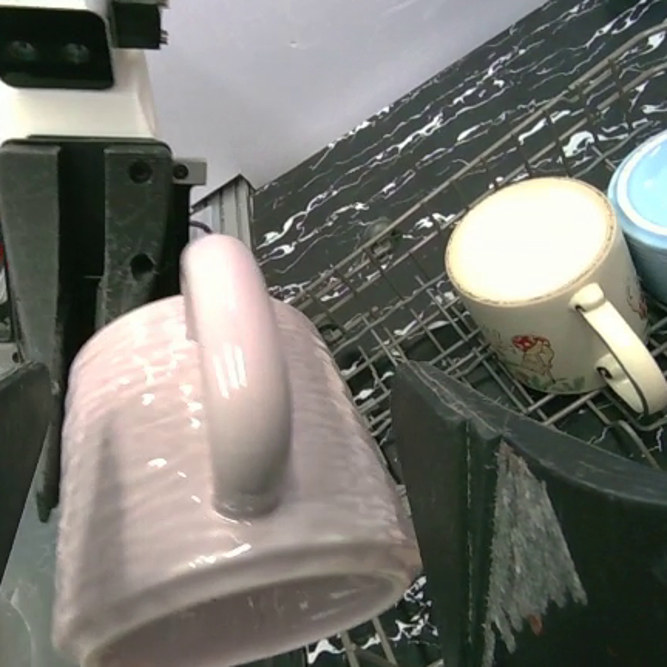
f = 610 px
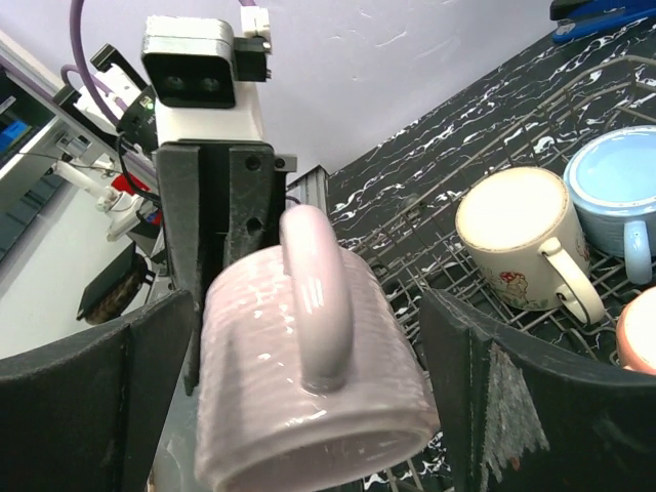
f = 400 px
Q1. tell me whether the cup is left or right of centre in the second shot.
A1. right

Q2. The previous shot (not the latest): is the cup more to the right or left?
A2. right

